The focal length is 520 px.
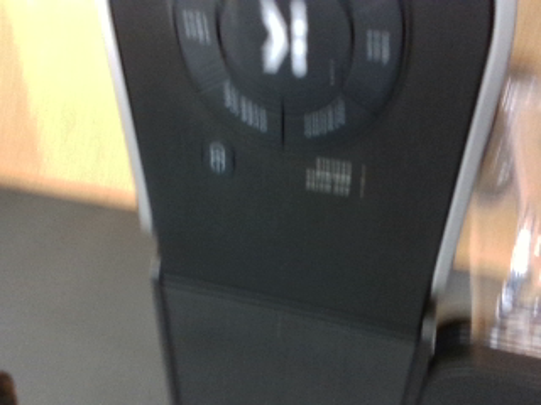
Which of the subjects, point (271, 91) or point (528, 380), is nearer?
point (271, 91)

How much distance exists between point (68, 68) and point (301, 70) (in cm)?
48.5

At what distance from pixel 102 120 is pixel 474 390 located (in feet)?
1.648

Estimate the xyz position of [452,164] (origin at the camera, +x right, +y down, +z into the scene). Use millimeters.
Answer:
(52, -11, 156)

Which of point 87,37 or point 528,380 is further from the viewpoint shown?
point 87,37

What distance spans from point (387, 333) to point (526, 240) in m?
0.067

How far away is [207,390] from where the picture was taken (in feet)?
0.871

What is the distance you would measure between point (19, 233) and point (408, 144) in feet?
1.794

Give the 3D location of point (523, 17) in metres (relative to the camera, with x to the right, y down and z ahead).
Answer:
(0.191, -0.144, 0.407)

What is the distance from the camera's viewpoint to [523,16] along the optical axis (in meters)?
0.407

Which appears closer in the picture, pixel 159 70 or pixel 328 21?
pixel 328 21

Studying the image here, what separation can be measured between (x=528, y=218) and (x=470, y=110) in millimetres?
86

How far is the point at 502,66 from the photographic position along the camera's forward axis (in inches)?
5.38

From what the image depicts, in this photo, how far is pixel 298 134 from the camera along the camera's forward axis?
163 millimetres

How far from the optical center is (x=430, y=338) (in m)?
0.202

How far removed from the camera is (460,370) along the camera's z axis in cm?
20.6

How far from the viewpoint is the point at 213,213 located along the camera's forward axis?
0.196 metres

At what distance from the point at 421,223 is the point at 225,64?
0.081m

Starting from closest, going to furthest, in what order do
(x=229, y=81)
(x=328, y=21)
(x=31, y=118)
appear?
(x=328, y=21) < (x=229, y=81) < (x=31, y=118)

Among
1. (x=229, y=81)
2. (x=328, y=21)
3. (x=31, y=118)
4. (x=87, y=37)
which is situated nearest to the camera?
(x=328, y=21)

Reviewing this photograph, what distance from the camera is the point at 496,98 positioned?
0.143 meters

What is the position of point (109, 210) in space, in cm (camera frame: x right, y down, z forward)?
(-20.4, 1.0, 62.3)

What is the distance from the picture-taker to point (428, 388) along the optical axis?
0.708 ft
